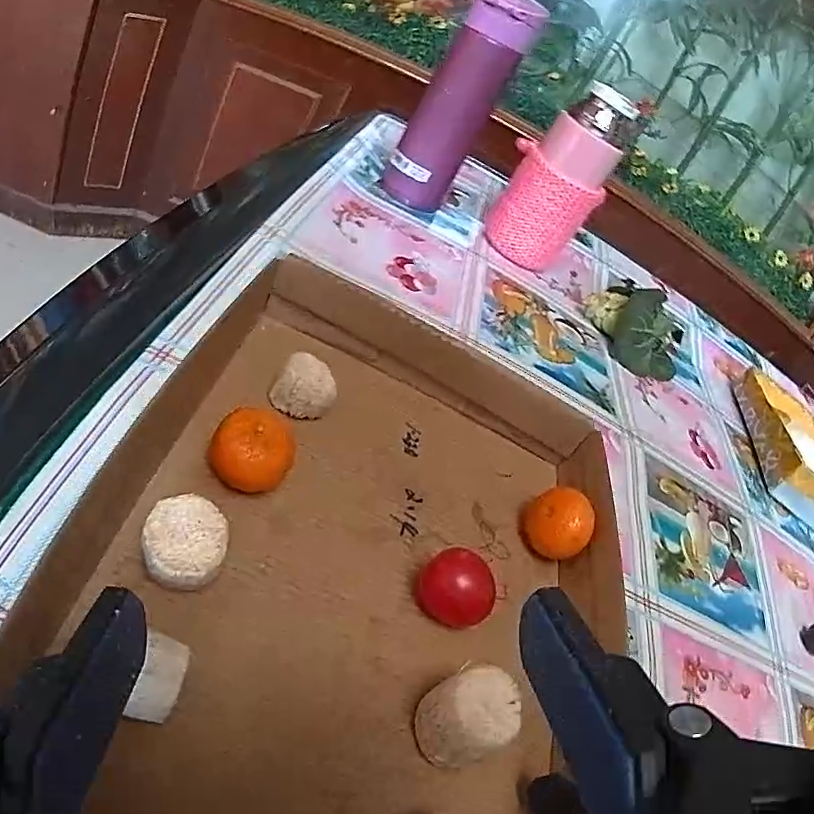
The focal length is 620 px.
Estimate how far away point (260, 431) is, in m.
0.23
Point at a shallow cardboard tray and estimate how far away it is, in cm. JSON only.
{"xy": [338, 318], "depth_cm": 32.5}
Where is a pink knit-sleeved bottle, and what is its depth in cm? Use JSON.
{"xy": [558, 188], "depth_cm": 47.8}
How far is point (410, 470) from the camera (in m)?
0.29
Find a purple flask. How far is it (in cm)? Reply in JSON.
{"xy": [462, 98], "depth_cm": 45.9}
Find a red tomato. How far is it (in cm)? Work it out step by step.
Location: (455, 585)
Edges: (416, 604), (494, 576)
Apparent size = √((494 − 416)² + (604 − 576)²) = 83 px
Physical size ≈ 3.2 cm
Depth = focal length × physical size / apparent size = 620 × 3.2 / 83 = 23.9 cm
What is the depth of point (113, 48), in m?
1.16
